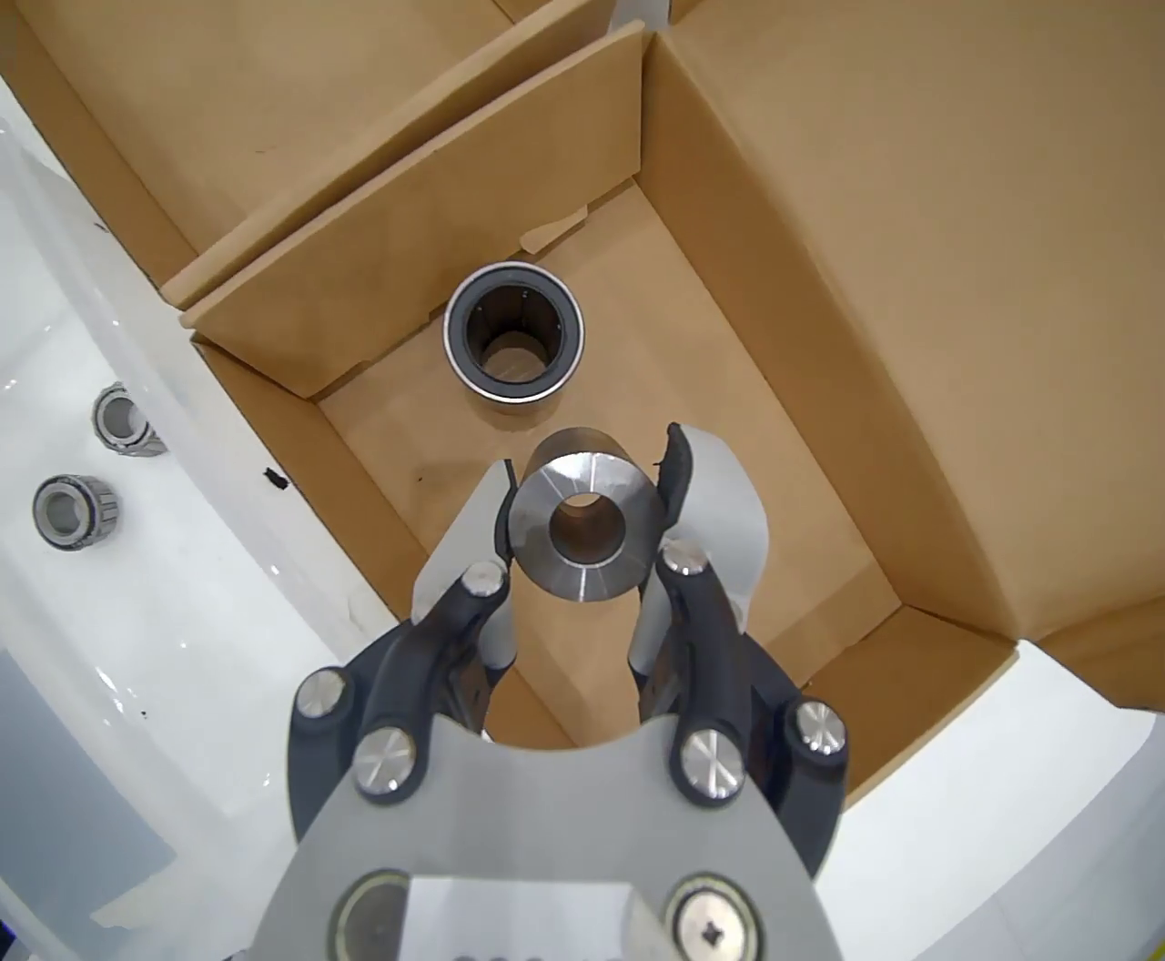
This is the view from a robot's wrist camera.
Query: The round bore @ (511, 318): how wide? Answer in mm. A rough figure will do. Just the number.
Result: 51
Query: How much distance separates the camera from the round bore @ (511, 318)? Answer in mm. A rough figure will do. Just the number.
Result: 191
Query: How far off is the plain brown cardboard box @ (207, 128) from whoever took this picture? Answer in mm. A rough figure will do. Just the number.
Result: 202
